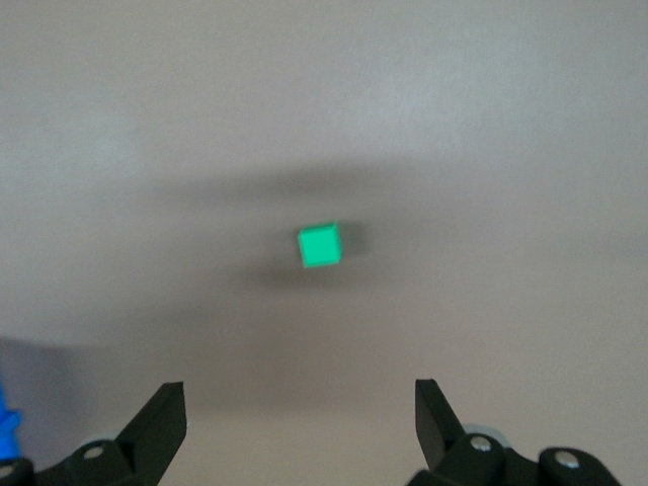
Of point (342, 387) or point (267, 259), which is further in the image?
point (342, 387)

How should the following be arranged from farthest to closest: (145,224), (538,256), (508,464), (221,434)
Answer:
(221,434)
(145,224)
(538,256)
(508,464)

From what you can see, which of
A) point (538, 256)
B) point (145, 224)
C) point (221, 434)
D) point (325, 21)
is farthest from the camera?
point (221, 434)

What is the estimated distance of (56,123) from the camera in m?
0.41

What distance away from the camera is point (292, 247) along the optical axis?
1.379ft

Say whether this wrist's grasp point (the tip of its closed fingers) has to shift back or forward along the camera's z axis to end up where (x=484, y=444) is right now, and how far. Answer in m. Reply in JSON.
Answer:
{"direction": "back", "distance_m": 0.062}

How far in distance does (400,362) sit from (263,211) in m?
0.23

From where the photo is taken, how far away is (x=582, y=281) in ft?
1.30

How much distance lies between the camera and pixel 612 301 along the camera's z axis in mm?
397

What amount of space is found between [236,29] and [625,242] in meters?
0.43

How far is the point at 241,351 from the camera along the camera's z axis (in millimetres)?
460

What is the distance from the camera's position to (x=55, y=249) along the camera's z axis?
1.484ft

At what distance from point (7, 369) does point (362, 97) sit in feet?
1.83

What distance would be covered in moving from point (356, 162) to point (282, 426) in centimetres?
33.0

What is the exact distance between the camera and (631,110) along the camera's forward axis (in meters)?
0.35

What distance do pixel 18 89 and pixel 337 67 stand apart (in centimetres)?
33.6

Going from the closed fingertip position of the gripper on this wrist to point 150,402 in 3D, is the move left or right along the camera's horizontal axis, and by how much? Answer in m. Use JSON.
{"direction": "left", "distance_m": 0.048}

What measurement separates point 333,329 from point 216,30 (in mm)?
327

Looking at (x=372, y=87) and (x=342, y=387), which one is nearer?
(x=372, y=87)

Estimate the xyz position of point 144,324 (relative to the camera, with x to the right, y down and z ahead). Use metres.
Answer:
(-0.218, 0.095, 0.465)

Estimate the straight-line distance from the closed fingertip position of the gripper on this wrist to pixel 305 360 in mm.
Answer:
300

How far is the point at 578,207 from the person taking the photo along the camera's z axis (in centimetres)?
37.7

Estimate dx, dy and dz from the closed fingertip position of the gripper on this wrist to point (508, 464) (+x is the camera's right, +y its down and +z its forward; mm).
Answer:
(57, -4, -65)

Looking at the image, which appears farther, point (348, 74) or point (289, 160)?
point (289, 160)

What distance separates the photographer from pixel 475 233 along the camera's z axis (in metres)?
0.40

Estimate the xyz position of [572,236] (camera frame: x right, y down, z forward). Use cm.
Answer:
(24.3, -0.8, 38.5)

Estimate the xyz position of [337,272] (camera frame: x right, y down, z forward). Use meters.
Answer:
(0.012, 0.030, 0.422)
